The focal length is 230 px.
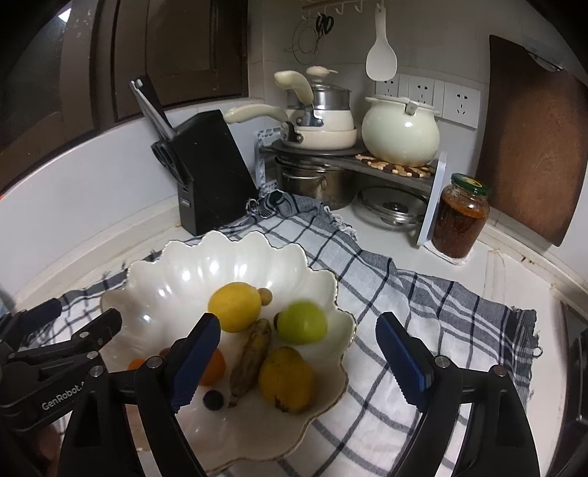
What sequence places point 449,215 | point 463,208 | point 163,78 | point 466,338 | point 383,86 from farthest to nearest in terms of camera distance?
point 383,86, point 163,78, point 449,215, point 463,208, point 466,338

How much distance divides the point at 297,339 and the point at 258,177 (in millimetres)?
421

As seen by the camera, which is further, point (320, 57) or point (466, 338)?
point (320, 57)

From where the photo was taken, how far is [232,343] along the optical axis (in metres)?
0.229

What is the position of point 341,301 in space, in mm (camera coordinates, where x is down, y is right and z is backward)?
(83, 63, -289)

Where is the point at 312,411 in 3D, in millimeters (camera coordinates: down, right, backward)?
(127, 14, -131)

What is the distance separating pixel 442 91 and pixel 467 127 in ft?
0.306

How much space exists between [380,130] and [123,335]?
1.648ft

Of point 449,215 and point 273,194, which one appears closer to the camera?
point 449,215

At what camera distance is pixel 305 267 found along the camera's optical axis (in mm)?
265

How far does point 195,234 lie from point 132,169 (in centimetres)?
19.5

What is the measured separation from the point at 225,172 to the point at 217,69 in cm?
32.3

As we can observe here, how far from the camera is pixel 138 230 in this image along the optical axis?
0.402 m

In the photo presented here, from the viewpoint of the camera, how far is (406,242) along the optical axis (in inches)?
15.94

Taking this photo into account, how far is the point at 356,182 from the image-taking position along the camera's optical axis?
1.678 feet

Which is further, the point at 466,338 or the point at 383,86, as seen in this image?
the point at 383,86

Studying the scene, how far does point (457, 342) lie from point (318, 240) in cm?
27.7

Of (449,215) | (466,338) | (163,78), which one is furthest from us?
(163,78)

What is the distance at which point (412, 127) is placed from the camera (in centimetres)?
32.3

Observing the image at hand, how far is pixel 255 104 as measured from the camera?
1.079 feet

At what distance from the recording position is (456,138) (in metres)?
0.374

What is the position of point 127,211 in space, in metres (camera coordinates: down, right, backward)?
(-0.061, -0.348, -0.383)

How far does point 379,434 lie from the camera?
0.144 metres
